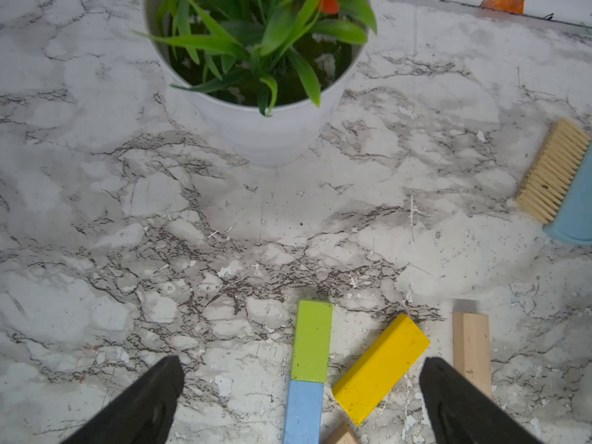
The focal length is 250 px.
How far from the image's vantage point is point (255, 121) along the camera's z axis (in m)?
0.14

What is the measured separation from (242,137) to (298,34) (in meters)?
0.08

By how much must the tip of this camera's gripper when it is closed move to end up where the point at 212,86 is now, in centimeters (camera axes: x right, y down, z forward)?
(-4.2, -11.5, 2.9)

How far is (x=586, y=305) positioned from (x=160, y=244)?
0.42m

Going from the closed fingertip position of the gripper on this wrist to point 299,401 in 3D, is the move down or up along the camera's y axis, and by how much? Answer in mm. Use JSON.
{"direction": "down", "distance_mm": 86}

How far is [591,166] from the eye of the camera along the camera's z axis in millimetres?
262

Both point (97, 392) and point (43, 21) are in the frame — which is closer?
point (97, 392)

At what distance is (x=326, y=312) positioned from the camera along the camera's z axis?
0.704 ft

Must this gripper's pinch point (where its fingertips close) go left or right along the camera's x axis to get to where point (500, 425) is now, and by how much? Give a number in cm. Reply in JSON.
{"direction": "right", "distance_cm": 4.9}

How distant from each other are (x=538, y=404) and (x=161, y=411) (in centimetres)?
32.4

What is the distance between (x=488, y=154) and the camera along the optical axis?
26.6 cm

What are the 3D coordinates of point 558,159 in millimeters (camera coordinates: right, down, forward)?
(278, -62, 260)

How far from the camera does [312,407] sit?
0.20 metres

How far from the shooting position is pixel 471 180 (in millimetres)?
260

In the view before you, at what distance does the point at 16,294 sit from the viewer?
21.6cm

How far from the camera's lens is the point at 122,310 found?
0.22m

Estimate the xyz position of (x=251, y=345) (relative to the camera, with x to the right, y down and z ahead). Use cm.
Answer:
(-3.9, 10.3, 22.1)

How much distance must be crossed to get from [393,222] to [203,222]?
185mm

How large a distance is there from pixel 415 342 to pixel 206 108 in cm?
23.3

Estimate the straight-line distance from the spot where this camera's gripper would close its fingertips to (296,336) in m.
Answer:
0.12

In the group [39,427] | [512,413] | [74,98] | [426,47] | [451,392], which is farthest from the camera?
[426,47]

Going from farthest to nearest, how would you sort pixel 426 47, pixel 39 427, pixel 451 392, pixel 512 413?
1. pixel 426 47
2. pixel 512 413
3. pixel 39 427
4. pixel 451 392

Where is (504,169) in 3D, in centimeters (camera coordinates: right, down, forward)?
(22.3, -5.3, 26.5)

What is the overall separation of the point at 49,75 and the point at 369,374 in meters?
0.40

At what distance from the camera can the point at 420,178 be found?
10.12 inches

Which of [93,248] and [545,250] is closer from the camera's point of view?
[93,248]

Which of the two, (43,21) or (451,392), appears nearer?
(451,392)
